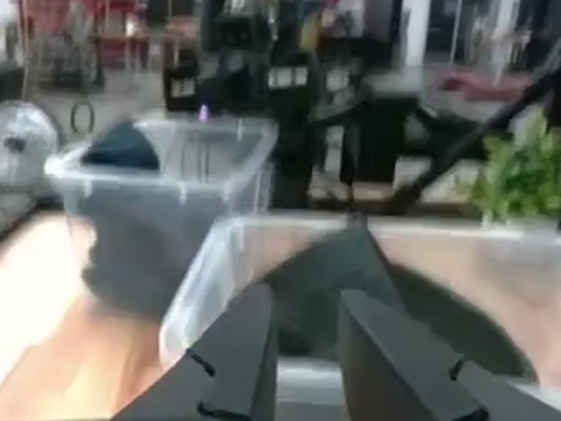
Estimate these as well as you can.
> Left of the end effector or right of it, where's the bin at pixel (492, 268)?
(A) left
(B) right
(B) right
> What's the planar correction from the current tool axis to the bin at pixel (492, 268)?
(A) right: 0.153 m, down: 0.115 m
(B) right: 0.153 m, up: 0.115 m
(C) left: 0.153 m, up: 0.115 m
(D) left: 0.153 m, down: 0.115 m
(A) right: 0.153 m, down: 0.115 m
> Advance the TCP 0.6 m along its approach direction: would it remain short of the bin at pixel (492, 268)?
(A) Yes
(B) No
(B) No
